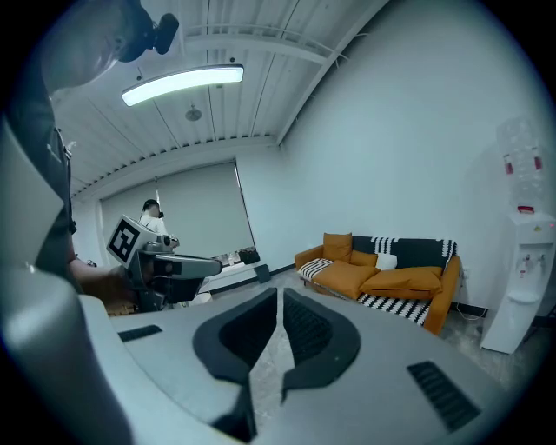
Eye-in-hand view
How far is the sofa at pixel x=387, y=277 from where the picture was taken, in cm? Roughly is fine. 71 cm
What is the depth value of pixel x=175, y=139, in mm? 1678 mm
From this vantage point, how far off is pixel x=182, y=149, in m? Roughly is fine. 1.97 m
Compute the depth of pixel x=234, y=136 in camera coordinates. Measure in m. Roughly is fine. 2.25 m
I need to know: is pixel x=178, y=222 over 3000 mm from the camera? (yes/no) no
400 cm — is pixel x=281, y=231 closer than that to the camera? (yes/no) yes
